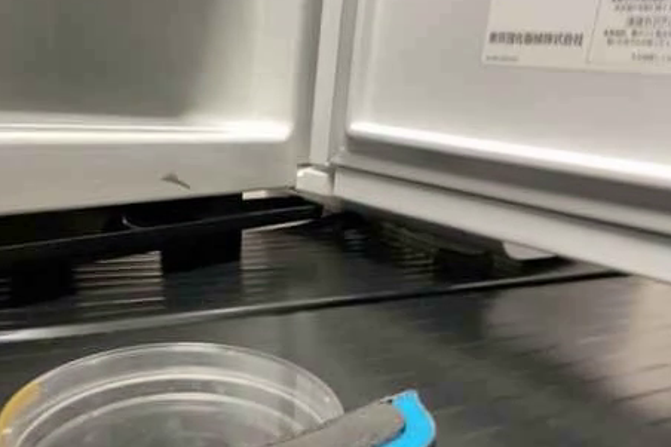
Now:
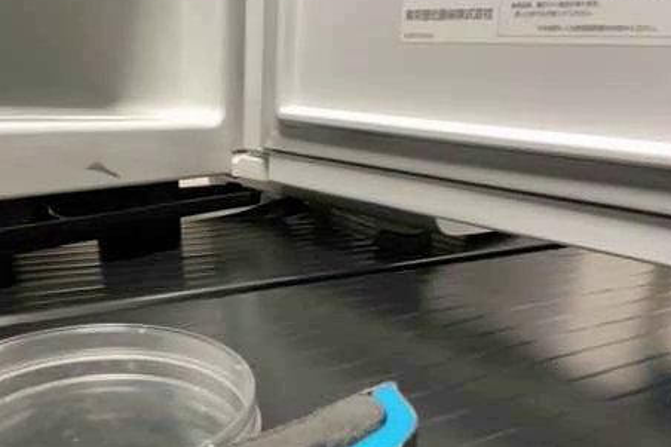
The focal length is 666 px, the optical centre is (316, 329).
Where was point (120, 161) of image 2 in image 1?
[191, 172]
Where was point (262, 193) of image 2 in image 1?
[323, 207]
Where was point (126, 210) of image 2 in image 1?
[193, 221]
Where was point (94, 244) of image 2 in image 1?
[156, 254]
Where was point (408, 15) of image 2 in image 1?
[492, 38]
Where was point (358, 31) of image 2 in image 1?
[435, 51]
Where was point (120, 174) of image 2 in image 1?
[191, 186]
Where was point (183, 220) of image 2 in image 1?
[244, 232]
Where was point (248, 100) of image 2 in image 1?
[316, 114]
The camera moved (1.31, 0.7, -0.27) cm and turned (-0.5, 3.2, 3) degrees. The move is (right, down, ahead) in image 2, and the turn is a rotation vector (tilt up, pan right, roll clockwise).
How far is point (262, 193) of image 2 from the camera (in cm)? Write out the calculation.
Match in image 1: (323, 207)
Lens distortion: small
Without the rotation = (323, 207) rotated by (0.5, -3.2, -3) degrees = (279, 202)
Shift in x = 279 - 262 = 17 px
Pixels from centre = 279 - 316 = -37 px
Depth = (focal length · move right - pixels from centre · move ahead) / shift = (666 · 1.31 - (-37) · (-0.27)) / 17 = (872.46 - 9.99) / 17 = 862.47 / 17 = 50.7 cm
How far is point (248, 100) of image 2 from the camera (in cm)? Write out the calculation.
Match in image 1: (316, 114)
Lens distortion: small
Without the rotation = (316, 114) rotated by (0.5, -3.2, -3) degrees = (267, 108)
Shift in x = 267 - 248 = 19 px
Pixels from centre = 267 - 316 = -49 px
Depth = (focal length · move right - pixels from centre · move ahead) / shift = (666 · 1.31 - (-49) · (-0.27)) / 19 = (872.46 - 13.23) / 19 = 859.23 / 19 = 45.2 cm
